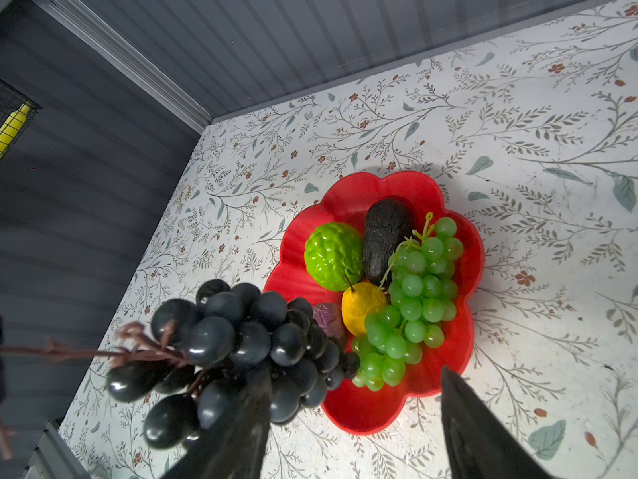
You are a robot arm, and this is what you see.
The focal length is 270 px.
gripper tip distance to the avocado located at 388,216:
20.4 centimetres.
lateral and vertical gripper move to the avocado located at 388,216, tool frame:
Right 3.5 centimetres / down 2.5 centimetres.
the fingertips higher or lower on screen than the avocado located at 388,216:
Lower.
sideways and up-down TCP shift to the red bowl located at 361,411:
Right 0.6 centimetres / down 15.4 centimetres.
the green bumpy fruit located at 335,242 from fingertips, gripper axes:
Left 2.1 centimetres / down 5.0 centimetres / forward 19.3 centimetres.
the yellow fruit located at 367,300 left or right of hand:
Right.
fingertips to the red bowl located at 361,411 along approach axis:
8.6 centimetres.
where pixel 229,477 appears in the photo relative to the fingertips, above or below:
Below.
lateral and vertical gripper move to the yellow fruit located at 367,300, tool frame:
Right 1.2 centimetres / down 8.5 centimetres.
